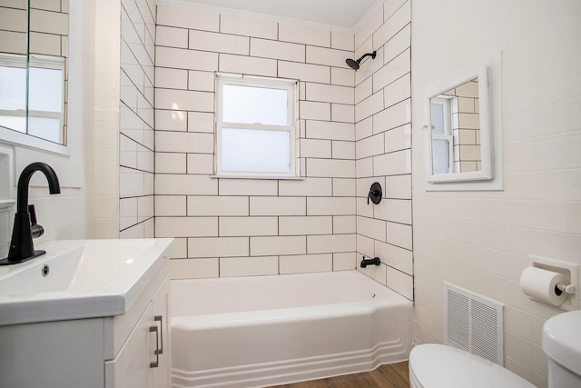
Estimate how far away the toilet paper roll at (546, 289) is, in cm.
98.5
